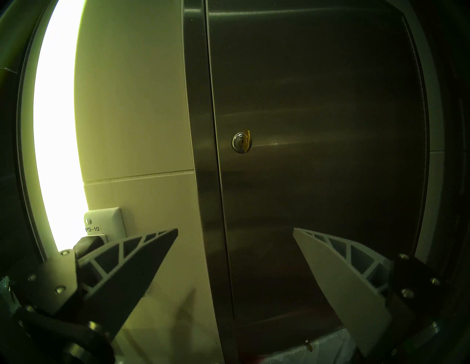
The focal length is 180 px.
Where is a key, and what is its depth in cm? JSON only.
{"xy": [246, 142], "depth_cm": 19.3}
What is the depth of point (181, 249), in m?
0.205
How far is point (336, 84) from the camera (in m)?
0.204
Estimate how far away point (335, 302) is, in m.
0.068
